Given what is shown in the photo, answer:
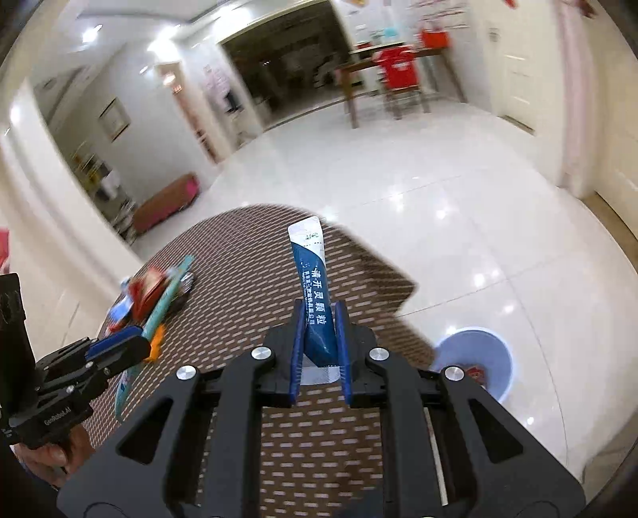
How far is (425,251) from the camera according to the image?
1122 millimetres

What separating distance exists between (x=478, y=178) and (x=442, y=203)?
0.371 meters

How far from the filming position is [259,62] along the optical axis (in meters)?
4.102

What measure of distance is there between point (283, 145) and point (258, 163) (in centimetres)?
43.8

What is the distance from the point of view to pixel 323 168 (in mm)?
2144

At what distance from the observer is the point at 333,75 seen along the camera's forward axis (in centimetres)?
444.7

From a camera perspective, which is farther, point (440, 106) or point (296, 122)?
point (296, 122)

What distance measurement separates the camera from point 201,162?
316.9 cm

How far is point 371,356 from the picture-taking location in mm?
76

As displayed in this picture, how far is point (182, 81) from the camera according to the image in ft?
10.175

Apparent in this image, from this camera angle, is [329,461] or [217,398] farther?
[329,461]

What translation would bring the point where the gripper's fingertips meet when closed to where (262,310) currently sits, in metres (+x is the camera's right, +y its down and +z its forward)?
(-0.059, 0.026, 0.115)

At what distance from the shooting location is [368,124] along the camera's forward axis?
8.517 ft

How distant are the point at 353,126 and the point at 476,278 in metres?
2.411

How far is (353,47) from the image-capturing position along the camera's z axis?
10.683 ft

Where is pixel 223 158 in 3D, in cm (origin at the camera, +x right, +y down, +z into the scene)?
(-174.7, -167.6, 410.6)

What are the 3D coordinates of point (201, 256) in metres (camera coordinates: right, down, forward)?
(-0.189, 0.011, 0.370)

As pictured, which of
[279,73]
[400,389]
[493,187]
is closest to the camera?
[400,389]

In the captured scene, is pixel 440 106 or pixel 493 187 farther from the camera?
pixel 440 106

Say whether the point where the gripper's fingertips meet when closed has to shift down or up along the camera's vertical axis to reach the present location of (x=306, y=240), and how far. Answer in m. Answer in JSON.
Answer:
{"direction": "up", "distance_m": 0.042}

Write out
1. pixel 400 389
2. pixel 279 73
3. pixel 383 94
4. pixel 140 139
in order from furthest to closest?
pixel 279 73, pixel 383 94, pixel 140 139, pixel 400 389

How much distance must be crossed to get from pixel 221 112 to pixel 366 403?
495.6 cm

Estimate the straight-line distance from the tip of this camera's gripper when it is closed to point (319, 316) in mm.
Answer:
20

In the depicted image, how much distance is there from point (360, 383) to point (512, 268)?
45.52 inches

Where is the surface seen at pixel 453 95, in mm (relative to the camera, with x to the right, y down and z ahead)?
(1803, -2062, 2483)

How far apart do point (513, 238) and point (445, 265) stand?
16.05 inches

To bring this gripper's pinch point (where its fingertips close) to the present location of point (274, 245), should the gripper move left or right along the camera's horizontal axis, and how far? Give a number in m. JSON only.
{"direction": "left", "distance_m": 0.057}
